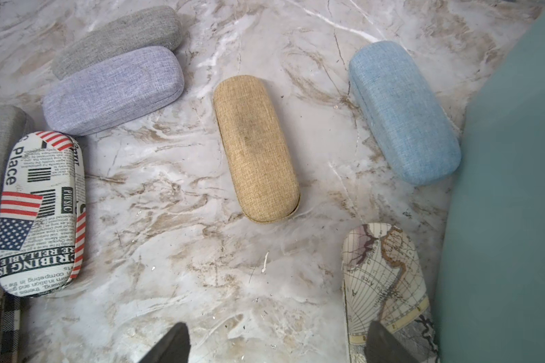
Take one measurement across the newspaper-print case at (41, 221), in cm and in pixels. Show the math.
Physical size ≈ 15.9 cm
Edge pixels: (36, 296), (48, 131)
Size in the image = √((48 − 36)² + (296 − 131)²) = 165 px
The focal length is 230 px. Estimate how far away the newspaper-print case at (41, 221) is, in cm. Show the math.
Distance from the camera = focal length × physical size ÷ size in the image = 230 × 15.9 ÷ 165 = 22.2 cm
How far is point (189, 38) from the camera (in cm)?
31.4
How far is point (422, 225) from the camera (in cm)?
21.9
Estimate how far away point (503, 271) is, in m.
0.13
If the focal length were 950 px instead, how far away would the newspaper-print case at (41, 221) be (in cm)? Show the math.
Distance from the camera = focal length × physical size ÷ size in the image = 950 × 15.9 ÷ 165 = 91.5 cm
